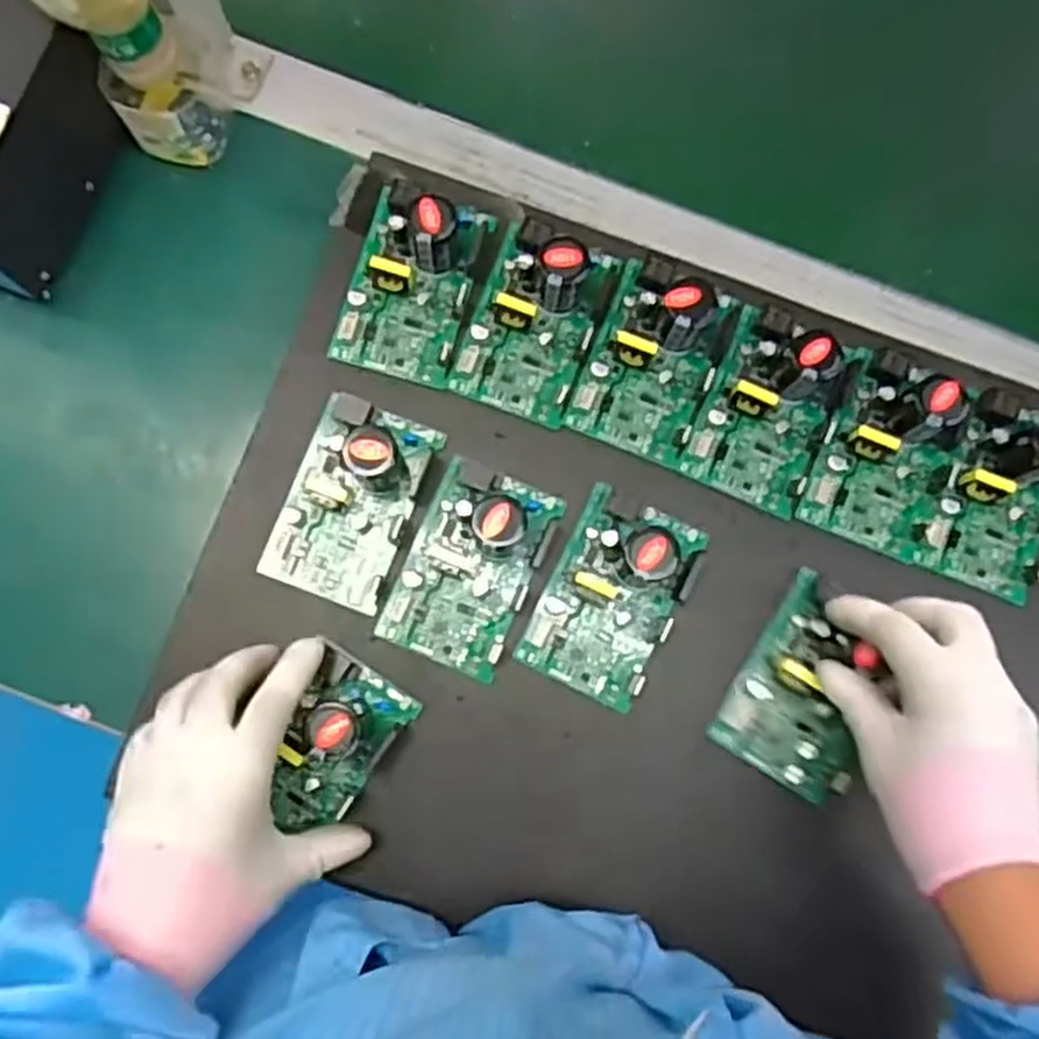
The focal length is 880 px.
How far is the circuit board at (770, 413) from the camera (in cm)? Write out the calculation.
Endpoints: (801, 321), (727, 494)
Physical span ≈ 10.5 cm
Span in pixels = √((801 - 727)² + (494 - 321)²) = 188 px
Distance = focal length × physical span / span in pixels = 880 × 10.5 / 188 = 49.1 cm
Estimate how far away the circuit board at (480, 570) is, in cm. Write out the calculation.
Endpoints: (510, 475), (430, 658)
Physical span ≈ 10.8 cm
Span in pixels = √((510 - 430)² + (658 - 475)²) = 200 px
Distance = focal length × physical span / span in pixels = 880 × 10.8 / 200 = 47.5 cm
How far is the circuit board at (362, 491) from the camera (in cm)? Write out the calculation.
Endpoints: (389, 412), (314, 595)
Physical span ≈ 10.7 cm
Span in pixels = √((389 - 314)² + (595 - 412)²) = 198 px
Distance = focal length × physical span / span in pixels = 880 × 10.7 / 198 = 47.6 cm
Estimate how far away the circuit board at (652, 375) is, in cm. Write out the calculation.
Endpoints: (696, 275), (621, 450)
Physical span ≈ 10.6 cm
Span in pixels = √((696 - 621)² + (450 - 275)²) = 190 px
Distance = focal length × physical span / span in pixels = 880 × 10.6 / 190 = 49.1 cm
